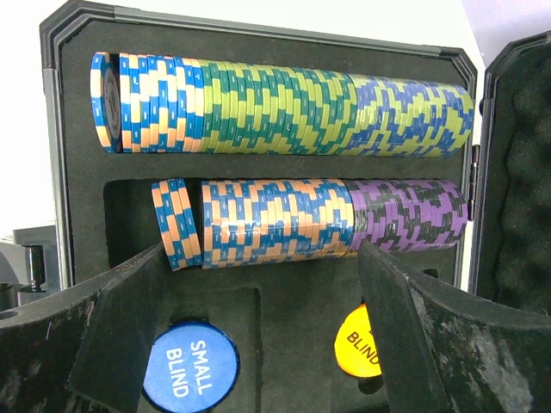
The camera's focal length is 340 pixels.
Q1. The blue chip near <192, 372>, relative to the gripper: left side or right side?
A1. left

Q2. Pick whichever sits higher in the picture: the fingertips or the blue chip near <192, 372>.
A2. the fingertips

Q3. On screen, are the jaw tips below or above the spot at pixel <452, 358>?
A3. above

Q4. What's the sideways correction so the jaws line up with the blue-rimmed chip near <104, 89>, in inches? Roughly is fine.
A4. 2 inches left

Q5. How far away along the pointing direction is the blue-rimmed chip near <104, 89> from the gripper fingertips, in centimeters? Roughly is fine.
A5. about 3 centimeters

